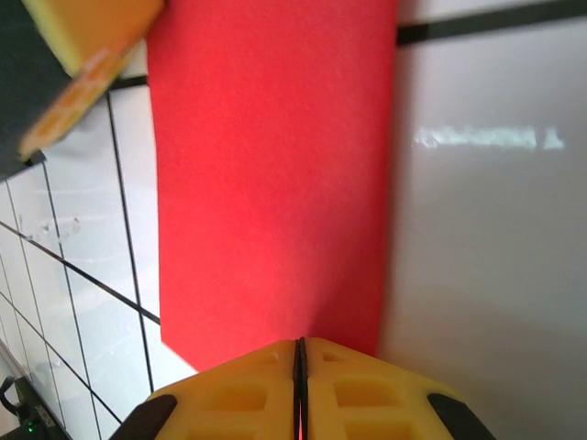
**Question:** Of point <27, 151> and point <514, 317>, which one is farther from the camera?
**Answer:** point <27, 151>

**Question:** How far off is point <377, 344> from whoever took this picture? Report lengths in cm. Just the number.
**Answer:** 8.6

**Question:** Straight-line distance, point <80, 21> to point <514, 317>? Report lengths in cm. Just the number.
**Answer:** 11.4

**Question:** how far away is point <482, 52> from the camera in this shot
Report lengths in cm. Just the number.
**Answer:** 6.0

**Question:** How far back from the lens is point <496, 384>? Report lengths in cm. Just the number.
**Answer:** 7.1

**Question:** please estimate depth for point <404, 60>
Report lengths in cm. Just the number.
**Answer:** 6.8

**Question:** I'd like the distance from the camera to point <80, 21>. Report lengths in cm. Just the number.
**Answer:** 8.6

